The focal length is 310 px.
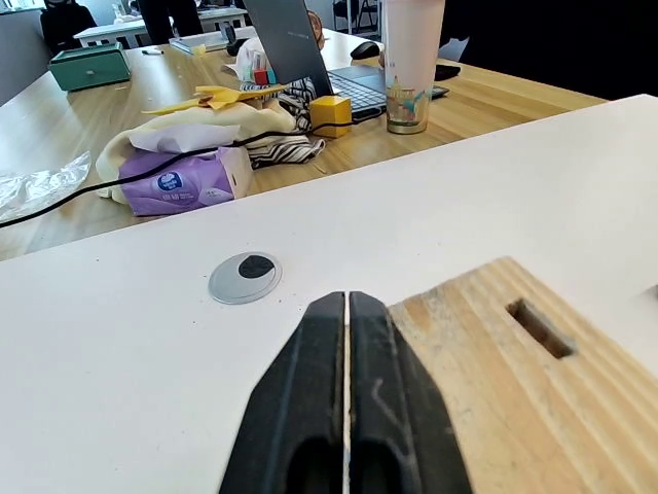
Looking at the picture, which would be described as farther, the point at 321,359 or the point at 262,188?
the point at 262,188

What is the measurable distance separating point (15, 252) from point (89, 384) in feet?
0.757

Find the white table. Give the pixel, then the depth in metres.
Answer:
(123, 350), 0.216 metres

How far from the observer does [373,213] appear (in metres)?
0.311

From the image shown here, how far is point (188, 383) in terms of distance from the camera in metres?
0.195

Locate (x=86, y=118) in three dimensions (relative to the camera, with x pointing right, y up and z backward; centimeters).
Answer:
(-50.8, 30.7, -62.6)

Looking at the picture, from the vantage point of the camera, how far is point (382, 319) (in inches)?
2.91

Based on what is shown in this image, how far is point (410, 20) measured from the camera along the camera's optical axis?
38.1cm

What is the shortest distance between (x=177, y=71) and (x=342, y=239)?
903 mm

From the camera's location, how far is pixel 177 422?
17.8 centimetres

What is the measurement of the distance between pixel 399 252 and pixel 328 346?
0.689 feet

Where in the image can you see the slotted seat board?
(483, 340)

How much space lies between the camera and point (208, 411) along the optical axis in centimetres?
18.2

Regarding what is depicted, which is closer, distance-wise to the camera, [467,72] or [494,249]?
[494,249]

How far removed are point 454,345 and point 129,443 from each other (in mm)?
181

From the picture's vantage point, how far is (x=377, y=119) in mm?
521

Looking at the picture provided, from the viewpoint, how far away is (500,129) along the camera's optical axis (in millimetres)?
459

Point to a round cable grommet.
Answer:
(244, 276)

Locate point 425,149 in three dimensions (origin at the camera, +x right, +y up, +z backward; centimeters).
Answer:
(12.1, 16.9, -43.4)

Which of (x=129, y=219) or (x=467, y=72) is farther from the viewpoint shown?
(x=467, y=72)
